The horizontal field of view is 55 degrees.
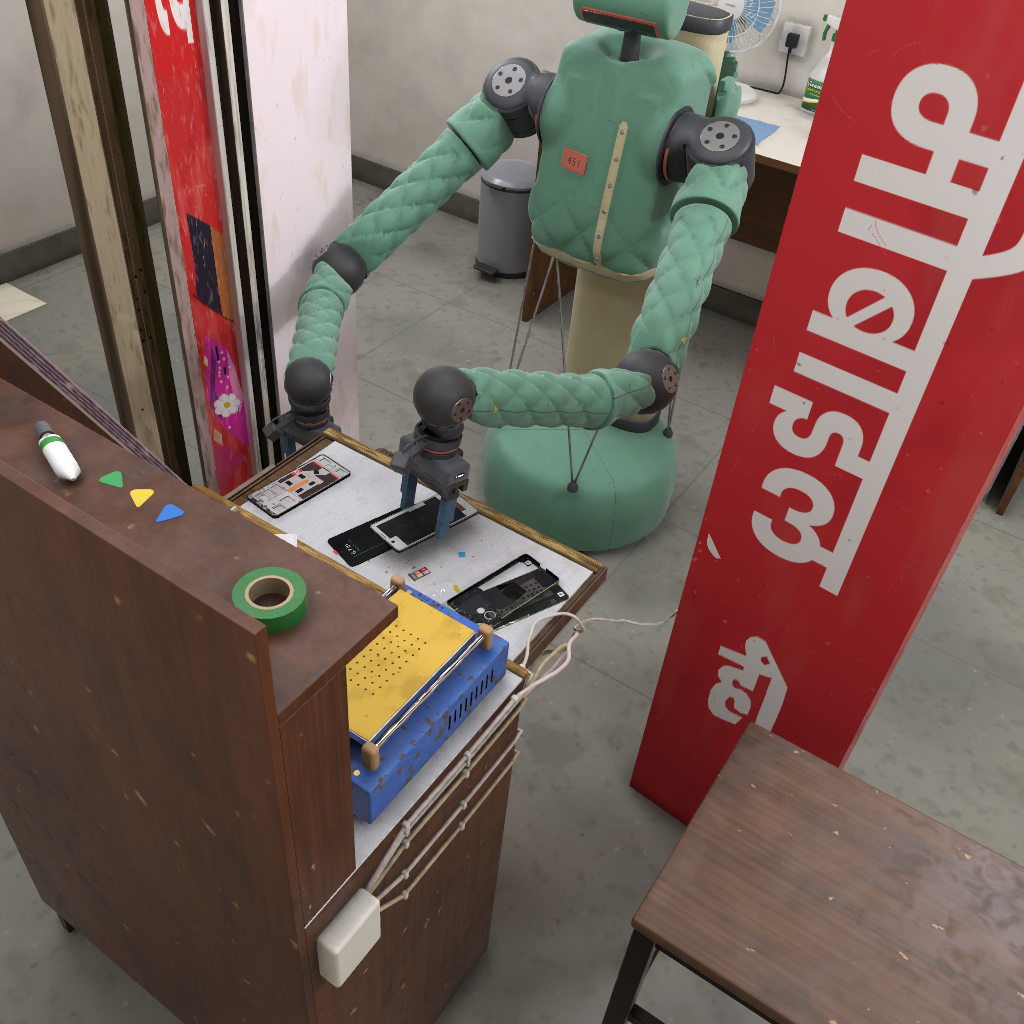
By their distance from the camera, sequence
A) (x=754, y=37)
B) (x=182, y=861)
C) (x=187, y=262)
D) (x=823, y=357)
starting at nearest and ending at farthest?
1. (x=182, y=861)
2. (x=823, y=357)
3. (x=187, y=262)
4. (x=754, y=37)

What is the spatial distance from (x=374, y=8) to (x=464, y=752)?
3477 millimetres

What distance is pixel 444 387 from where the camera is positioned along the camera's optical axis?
132.8cm

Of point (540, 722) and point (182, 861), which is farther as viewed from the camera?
point (540, 722)

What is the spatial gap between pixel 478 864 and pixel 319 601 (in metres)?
0.764

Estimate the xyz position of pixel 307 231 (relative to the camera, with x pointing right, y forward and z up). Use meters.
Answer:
(-0.453, 2.156, 0.621)

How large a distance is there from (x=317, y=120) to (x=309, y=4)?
0.223 m

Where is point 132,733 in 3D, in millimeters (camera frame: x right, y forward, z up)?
(-367, 942, -214)

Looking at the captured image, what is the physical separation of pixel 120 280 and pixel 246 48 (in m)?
0.522

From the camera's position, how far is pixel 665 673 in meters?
1.795

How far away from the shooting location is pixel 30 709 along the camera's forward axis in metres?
1.094

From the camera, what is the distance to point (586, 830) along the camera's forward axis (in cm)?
195.8

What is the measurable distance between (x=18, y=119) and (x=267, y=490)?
93.84 inches

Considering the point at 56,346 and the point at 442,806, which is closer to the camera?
the point at 442,806

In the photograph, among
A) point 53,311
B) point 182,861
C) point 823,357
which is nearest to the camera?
point 182,861

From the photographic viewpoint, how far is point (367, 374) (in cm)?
313.3

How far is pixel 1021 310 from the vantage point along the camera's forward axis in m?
1.100

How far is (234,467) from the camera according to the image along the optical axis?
2.343 m

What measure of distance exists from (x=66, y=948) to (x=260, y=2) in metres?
1.731

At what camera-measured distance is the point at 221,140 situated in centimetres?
184.8

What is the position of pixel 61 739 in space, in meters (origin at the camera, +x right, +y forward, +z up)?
(-0.503, 1.087, -0.254)

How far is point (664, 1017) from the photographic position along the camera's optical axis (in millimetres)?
1695
